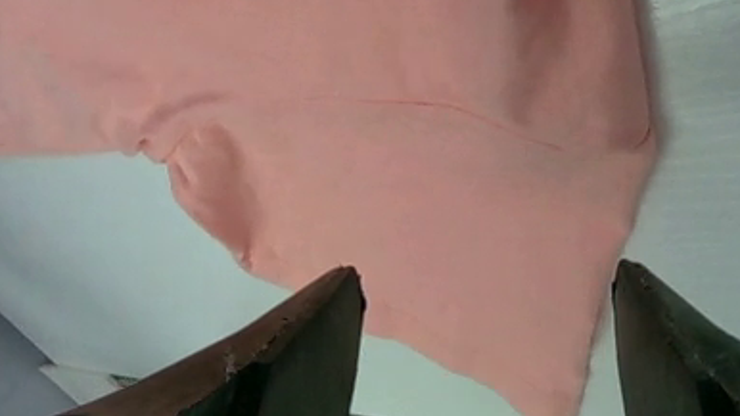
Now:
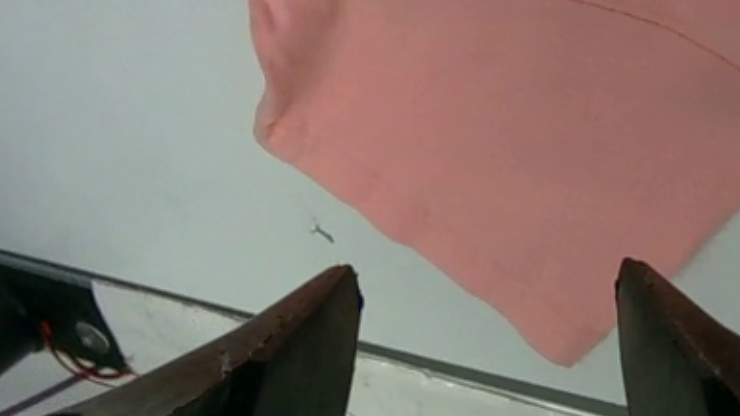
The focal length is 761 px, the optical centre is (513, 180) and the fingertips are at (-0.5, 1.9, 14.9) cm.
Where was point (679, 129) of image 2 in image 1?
[520, 195]
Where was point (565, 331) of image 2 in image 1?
[542, 396]
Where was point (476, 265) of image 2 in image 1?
[447, 346]
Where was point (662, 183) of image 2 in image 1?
[538, 246]
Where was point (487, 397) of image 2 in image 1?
out of view
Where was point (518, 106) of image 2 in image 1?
[397, 202]
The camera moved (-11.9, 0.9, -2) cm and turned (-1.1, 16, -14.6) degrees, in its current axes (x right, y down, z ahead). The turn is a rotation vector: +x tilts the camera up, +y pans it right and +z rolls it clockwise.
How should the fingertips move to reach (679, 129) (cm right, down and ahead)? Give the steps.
Same point in image 1: (520, 195)
Lens distortion: small
With the camera's turn undone = (520, 195) rotated by (1.1, -16, 14.6) degrees = (302, 154)
Parallax in x = 302 − 679 = -377 px
Pixels from centre = 302 − 513 = -211 px
Depth = (focal length × move right − pixels from centre × move ahead) ÷ parallax = (761 × (-11.9) − (-211) × (-2)) ÷ (-377) = (-9055.9 − 422) ÷ (-377) = -9477.9 ÷ (-377) = 25.1 cm
Right of the camera = (x − centre x) × depth ÷ focal length = (679 − 513) × 25.1 ÷ 761 = 5.5 cm
Down from the camera = (y − centre y) × depth ÷ focal length = (129 − 180) × 25.1 ÷ 761 = -1.7 cm
From the fingertips = (right, down, depth) − fingertips = (5.5, -1.7, 25.1) − (-0.5, 1.9, 14.9) = (6.0, -3.6, 10.2) cm
Between the fingers? no
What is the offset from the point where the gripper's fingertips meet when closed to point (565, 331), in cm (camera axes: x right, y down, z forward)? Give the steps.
Same point in image 1: (542, 396)
Lens distortion: small
With the camera's turn undone = (542, 396) rotated by (1.1, -16, 14.6) degrees = (272, 361)
Parallax in x = 272 − 565 = -293 px
Pixels from centre = 272 − 513 = -241 px
Depth = (focal length × move right − pixels from centre × move ahead) ÷ parallax = (761 × (-11.9) − (-241) × (-2)) ÷ (-293) = (-9055.9 − 482) ÷ (-293) = -9537.9 ÷ (-293) = 32.6 cm
Right of the camera = (x − centre x) × depth ÷ focal length = (565 − 513) × 32.6 ÷ 761 = 2.2 cm
Down from the camera = (y − centre y) × depth ÷ focal length = (331 − 180) × 32.6 ÷ 761 = 6.5 cm
From the fingertips = (right, down, depth) − fingertips = (2.2, 6.5, 32.6) − (-0.5, 1.9, 14.9) = (2.7, 4.6, 17.7) cm
Between the fingers? no
